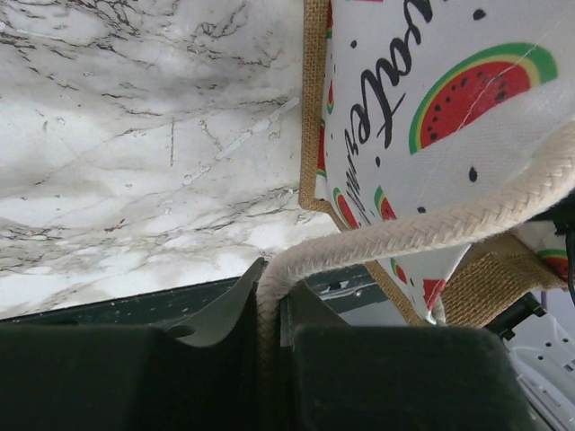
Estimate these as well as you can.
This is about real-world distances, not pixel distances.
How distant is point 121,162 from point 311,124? 11.4 cm
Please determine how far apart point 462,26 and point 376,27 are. 4.0 cm
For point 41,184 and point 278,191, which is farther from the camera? point 278,191
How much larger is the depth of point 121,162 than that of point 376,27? 6.7 cm
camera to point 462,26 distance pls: 9.4 cm
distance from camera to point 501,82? 8.8 cm
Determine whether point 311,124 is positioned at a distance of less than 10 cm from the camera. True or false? false
